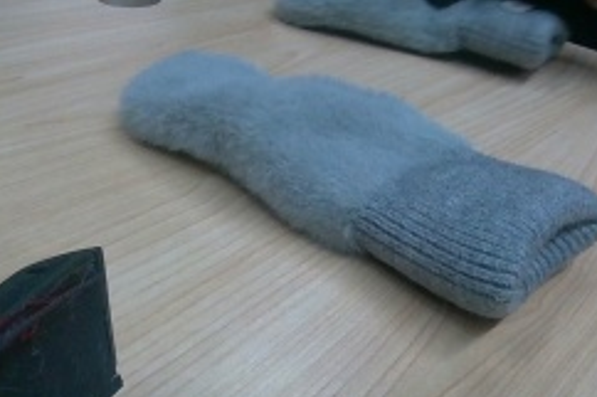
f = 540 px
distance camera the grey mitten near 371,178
206 mm

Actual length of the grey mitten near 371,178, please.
203 mm

